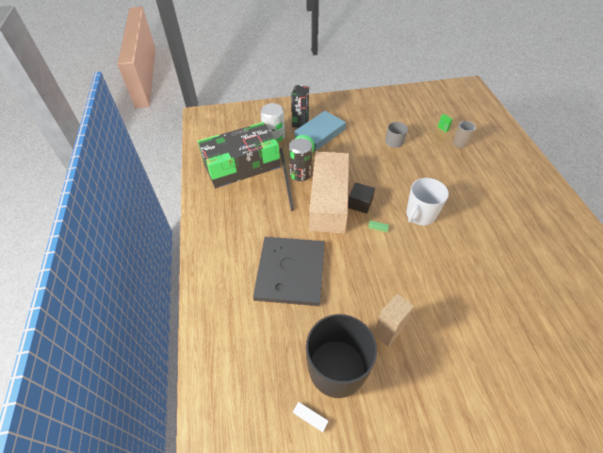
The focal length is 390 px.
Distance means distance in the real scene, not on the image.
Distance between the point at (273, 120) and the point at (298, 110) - 115 mm
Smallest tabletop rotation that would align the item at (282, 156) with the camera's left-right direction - 81 deg
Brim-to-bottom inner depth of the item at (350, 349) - 122 mm
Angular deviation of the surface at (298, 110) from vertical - 0 deg
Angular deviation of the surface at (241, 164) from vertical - 0 deg
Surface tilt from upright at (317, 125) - 90 deg
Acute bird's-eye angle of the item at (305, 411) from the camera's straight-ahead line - 59 deg
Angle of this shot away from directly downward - 38 deg
